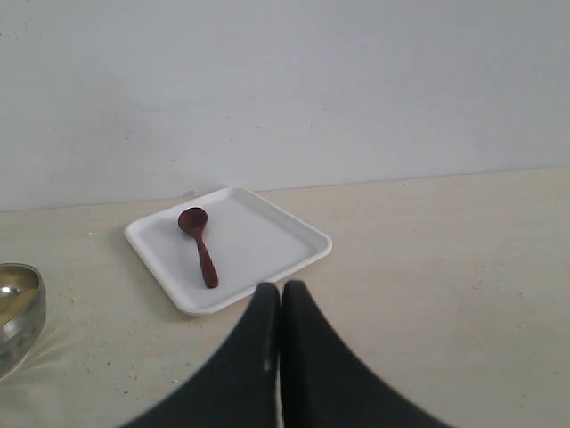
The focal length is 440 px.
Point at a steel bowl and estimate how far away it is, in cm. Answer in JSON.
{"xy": [20, 330], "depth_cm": 38.1}
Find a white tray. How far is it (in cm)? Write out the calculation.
Position in the image: (258, 244)
Edge pixels: (155, 276), (285, 211)
Size in the image = sqrt((285 - 155)^2 + (276 - 211)^2) = 145 px
Actual size: about 19.5 cm
Depth = focal length * actual size / size in the image = 440 * 19.5 / 145 = 59.2 cm
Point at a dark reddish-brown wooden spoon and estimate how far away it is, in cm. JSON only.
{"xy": [192, 220], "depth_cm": 60.8}
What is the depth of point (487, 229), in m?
0.536
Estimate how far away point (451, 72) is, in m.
0.608
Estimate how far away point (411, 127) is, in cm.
64.8
